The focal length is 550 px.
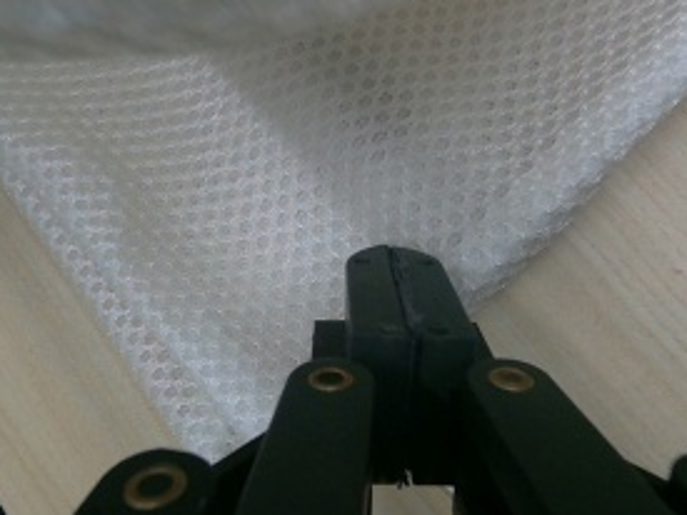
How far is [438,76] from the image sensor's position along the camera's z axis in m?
0.124

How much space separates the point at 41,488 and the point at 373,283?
9.6 centimetres

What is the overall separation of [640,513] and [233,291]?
9.2 cm

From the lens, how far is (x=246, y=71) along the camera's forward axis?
0.398 ft

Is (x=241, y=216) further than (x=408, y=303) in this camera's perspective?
Yes

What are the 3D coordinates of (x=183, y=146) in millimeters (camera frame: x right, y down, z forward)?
(-38, -27, 130)

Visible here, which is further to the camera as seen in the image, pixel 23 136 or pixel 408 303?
pixel 23 136

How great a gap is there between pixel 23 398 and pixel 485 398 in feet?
0.377

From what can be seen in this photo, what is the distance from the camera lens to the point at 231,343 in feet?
0.385

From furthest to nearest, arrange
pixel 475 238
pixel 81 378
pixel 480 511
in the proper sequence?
1. pixel 81 378
2. pixel 475 238
3. pixel 480 511

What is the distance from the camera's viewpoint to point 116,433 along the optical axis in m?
0.123

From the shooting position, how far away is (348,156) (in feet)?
0.382

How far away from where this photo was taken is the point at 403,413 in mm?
73

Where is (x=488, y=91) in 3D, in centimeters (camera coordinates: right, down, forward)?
(3.2, -3.7, 12.1)

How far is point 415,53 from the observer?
0.410 ft

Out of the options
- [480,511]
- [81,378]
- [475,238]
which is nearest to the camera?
[480,511]

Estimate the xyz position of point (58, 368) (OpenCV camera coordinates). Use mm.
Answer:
(-68, 26, 128)

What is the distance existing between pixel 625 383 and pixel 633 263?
0.079 feet

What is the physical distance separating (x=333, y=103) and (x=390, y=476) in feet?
0.275

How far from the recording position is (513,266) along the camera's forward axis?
11.3 cm

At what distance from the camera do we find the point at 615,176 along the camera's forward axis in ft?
0.368

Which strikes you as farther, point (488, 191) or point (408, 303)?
point (488, 191)

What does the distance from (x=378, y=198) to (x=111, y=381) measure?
7.5 cm
